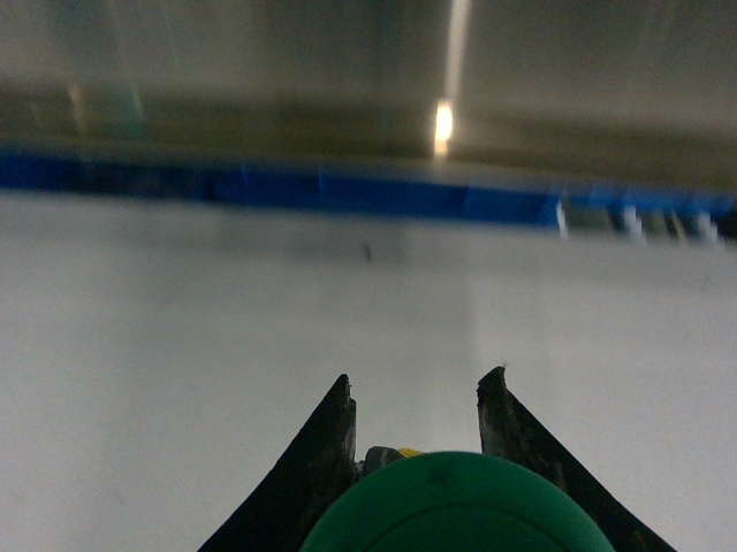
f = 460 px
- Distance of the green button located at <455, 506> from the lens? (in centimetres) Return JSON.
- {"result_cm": 5.9}
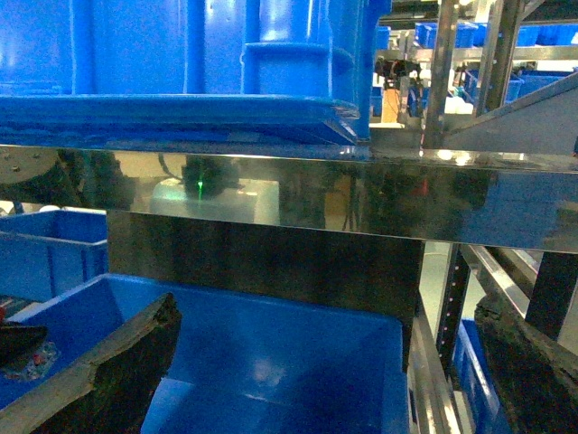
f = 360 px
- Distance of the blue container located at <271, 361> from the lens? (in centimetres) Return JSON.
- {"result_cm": 52.0}
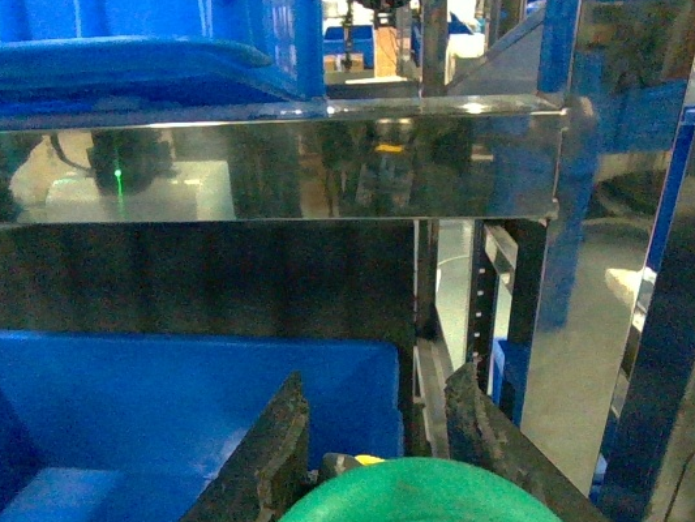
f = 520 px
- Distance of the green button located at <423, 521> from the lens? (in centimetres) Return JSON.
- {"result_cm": 6.3}
